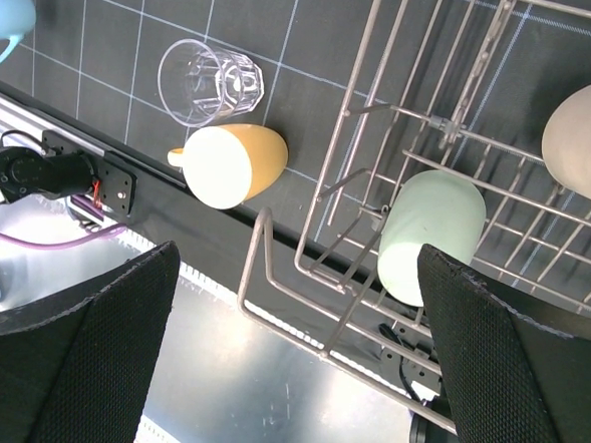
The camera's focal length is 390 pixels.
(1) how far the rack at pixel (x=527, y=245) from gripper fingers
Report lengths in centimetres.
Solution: 31.3
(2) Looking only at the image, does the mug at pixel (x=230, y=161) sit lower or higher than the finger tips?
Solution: higher
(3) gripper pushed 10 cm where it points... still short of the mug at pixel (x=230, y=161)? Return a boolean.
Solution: true
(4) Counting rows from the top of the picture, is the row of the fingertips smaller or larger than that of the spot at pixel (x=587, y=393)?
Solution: smaller
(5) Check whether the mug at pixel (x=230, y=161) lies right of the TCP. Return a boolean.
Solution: false
